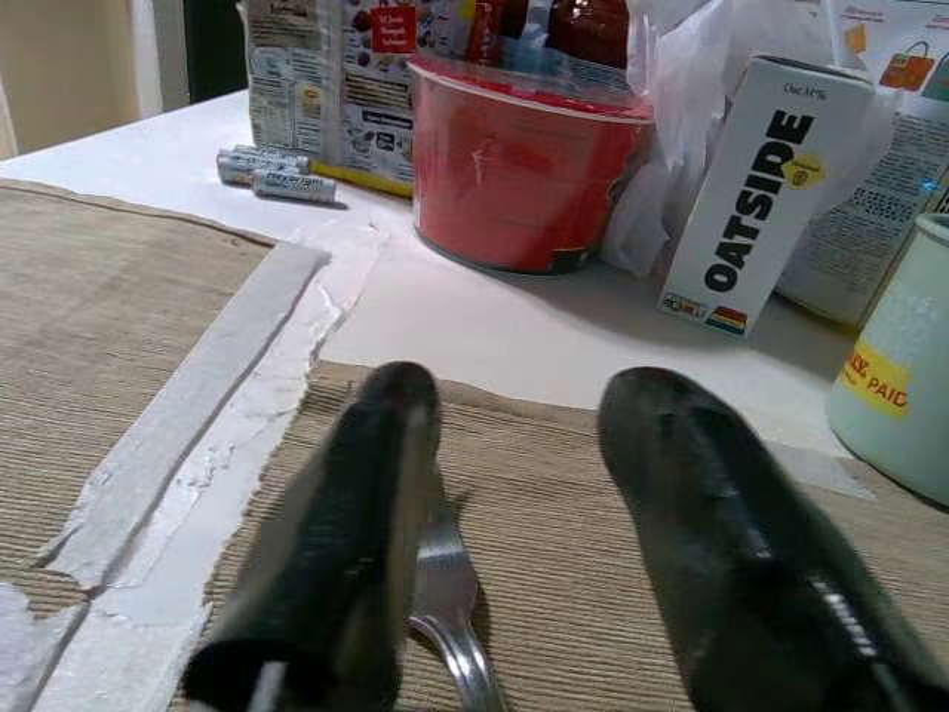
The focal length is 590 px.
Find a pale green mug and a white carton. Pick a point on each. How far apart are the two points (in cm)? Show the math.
Pale green mug: pixel (887, 404), depth ~ 20.8 cm
White carton: pixel (795, 111), depth ~ 23.5 cm
Offset in the image plane ~ 11.6 cm
Depth offset = 23.5 - 20.8 = 2.7 cm
Total distance = sqrt(offset in the image plane**2 + depth offset**2) = sqrt(11.6**2 + 2.7**2) = 11.9 cm
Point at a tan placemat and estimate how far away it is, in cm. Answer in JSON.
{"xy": [113, 285], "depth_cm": 22.3}
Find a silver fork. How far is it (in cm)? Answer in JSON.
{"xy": [447, 582], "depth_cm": 14.0}
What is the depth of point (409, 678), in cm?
12.0
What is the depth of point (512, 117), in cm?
26.8
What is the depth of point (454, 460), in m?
0.178
